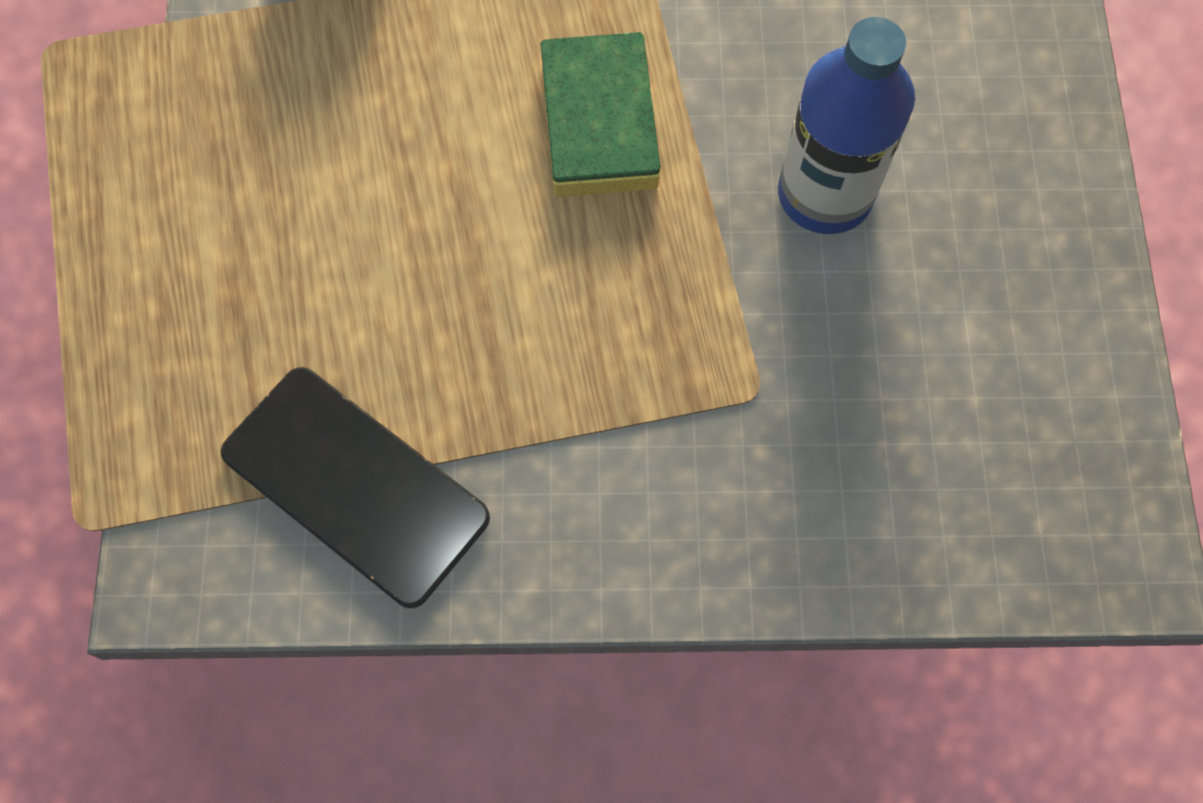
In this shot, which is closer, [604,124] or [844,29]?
[604,124]

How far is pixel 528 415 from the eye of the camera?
29.78 inches

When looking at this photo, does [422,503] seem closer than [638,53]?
Yes

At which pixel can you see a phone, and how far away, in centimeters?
[356,486], 73.2 centimeters

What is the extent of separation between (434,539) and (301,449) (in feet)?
0.31

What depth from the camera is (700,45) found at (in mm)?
850

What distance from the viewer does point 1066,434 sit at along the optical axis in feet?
2.48

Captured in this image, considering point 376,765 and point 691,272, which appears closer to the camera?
point 691,272

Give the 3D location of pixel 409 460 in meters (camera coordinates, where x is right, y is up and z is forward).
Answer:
(-0.111, -0.034, 0.738)

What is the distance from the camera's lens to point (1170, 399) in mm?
765

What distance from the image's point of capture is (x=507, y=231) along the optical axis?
79.8 cm

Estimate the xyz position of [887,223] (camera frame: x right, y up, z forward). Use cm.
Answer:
(18.0, 11.2, 80.5)

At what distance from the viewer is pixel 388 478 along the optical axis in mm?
734

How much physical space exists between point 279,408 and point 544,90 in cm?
26.2

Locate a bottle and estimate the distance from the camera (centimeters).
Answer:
(847,129), 69.7 centimeters

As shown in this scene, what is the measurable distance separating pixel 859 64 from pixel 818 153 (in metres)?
0.07

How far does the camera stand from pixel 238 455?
73.8 cm

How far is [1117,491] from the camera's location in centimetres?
74.5

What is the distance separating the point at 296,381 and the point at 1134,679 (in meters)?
1.01
